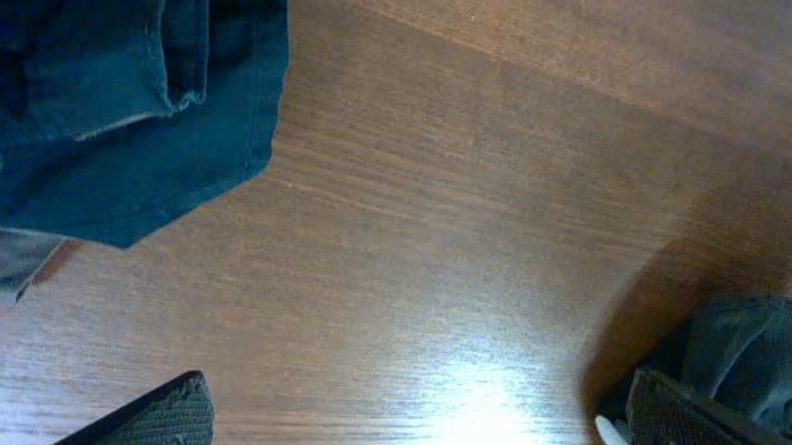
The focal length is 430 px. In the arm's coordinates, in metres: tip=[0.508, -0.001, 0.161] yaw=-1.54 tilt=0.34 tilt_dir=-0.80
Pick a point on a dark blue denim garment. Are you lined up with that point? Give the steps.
Dark blue denim garment: pixel (140, 80)
Where the gripper would land: (351, 232)
Gap right in the picture ≈ -0.066 m
Gap up in the picture ≈ 0.069 m
Picture right, in the arm's axes = (cos(yaw), sin(yaw)) = (cos(-1.54), sin(-1.54)) = (0.031, -1.000)
Picture up, in the arm's axes = (-sin(yaw), cos(yaw)) = (1.000, 0.031)
Move = gap right × picture right + gap up × picture up = -0.066 × (0.031, -1.000) + 0.069 × (1.000, 0.031) = (0.067, 0.068) m
New position = tip + move = (0.508, -0.001) + (0.067, 0.068) = (0.575, 0.067) m
Distance to move = √(0.067² + 0.068²) = 0.095 m
Lined up (within 0.02 m)? 0.095 ≥ 0.02, so no
